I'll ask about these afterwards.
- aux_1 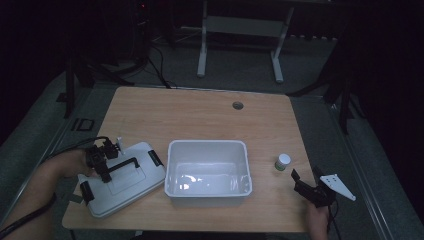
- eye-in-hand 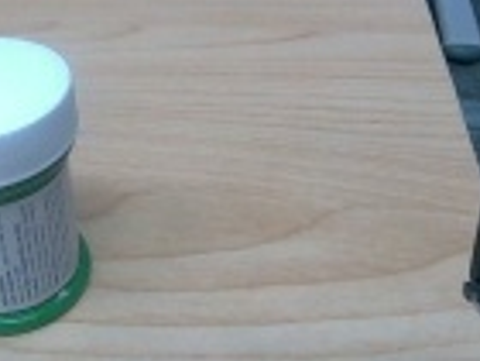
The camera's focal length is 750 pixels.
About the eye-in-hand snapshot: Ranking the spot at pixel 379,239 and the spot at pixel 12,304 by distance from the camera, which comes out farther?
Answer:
spot at pixel 379,239
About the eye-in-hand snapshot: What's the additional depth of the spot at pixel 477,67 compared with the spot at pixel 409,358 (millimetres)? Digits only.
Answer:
1227
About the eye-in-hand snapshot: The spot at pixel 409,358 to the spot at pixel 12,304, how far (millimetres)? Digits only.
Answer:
85
